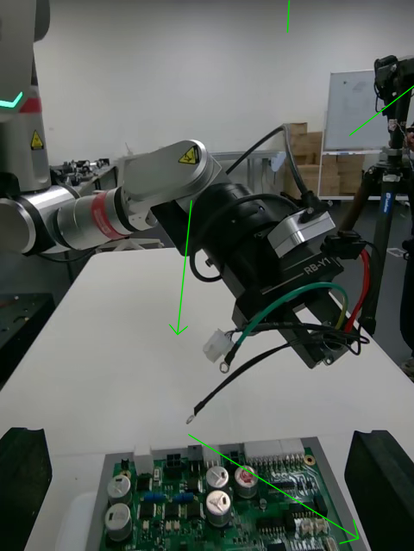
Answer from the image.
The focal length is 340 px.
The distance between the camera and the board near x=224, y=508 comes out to 24 cm.
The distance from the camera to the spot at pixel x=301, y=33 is 422 cm.
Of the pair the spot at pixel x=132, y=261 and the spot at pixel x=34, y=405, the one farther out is the spot at pixel x=132, y=261.
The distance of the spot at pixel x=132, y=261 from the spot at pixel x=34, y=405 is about 67 cm.
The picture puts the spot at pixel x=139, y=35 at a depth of 418 cm.
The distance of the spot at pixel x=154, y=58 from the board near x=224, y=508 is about 501 cm.
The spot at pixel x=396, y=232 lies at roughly 371 cm from the camera.
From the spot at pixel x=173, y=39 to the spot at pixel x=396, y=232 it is 356 cm.
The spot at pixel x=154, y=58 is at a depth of 425 cm.
